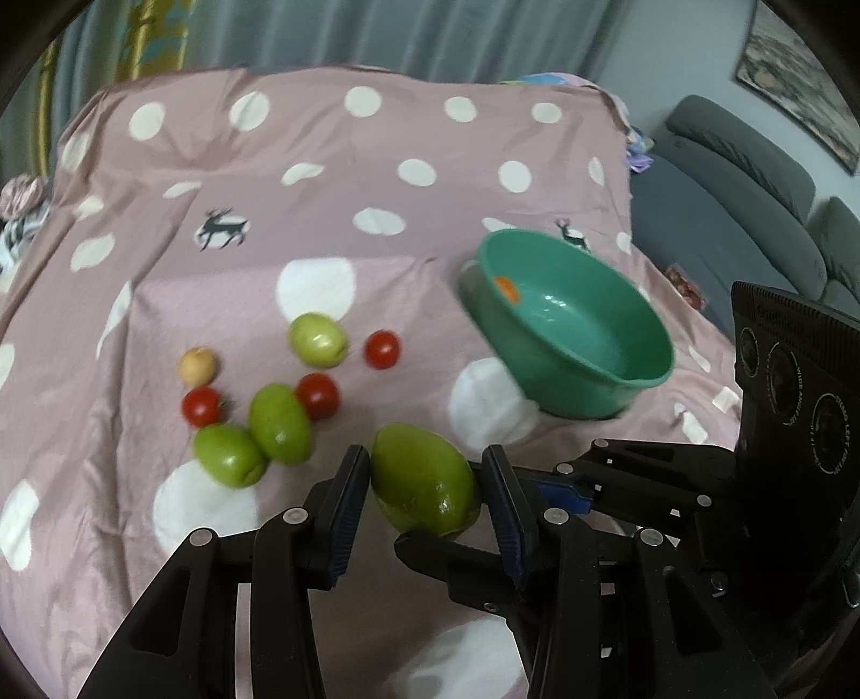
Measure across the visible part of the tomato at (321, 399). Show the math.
Physical span ≈ 3.0 cm
Edges: (307, 375), (332, 416)
Apparent span = sqrt((332 - 307)^2 + (416 - 375)^2) = 48 px
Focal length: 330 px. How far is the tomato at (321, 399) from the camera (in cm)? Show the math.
Depth = focal length * physical span / apparent span = 330 * 3.0 / 48 = 20.6 cm
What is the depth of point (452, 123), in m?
0.513
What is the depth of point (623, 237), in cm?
61.4
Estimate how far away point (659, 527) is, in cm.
9.6
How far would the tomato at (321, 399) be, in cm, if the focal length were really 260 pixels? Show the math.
Depth = focal length * physical span / apparent span = 260 * 3.0 / 48 = 16.2 cm
